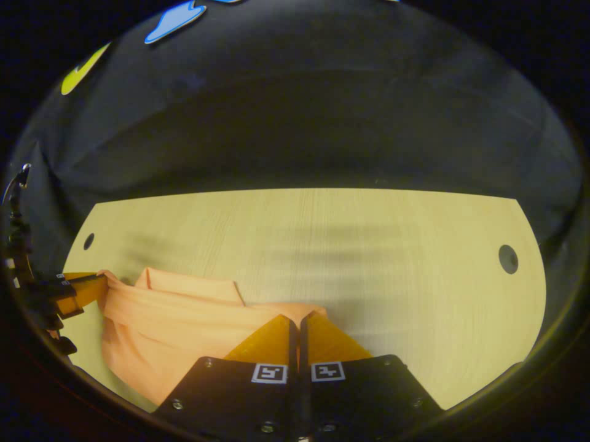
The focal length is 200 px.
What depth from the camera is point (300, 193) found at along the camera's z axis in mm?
310

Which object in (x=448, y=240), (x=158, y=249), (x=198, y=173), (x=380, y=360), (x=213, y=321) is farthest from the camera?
(x=198, y=173)

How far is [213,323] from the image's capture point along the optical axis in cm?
17.2

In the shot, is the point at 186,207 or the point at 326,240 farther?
the point at 186,207

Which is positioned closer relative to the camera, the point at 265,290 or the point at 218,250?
the point at 265,290

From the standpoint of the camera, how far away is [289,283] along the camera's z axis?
210 millimetres

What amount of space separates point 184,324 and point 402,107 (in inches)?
15.47

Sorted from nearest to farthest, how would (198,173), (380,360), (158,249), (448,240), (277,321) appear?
(380,360) → (277,321) → (448,240) → (158,249) → (198,173)

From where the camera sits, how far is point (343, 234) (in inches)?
9.70

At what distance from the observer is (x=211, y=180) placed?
33.4 cm

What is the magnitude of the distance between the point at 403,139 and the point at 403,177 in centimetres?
7.5

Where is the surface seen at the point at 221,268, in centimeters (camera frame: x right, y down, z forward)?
(-9.5, 6.9, 23.4)

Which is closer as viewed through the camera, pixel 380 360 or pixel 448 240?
pixel 380 360

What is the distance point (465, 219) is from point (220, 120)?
40.5cm

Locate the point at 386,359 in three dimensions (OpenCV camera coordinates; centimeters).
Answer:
(4.1, 7.0, 6.0)

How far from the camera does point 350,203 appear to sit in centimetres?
28.2

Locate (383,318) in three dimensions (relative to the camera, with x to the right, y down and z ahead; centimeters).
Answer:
(9.2, 11.4, 16.5)

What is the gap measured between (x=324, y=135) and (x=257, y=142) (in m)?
0.10

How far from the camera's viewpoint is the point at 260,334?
0.10 meters

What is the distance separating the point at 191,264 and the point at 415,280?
290mm

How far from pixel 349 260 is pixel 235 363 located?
0.18 metres

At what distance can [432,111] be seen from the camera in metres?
0.17

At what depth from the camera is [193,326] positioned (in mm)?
168
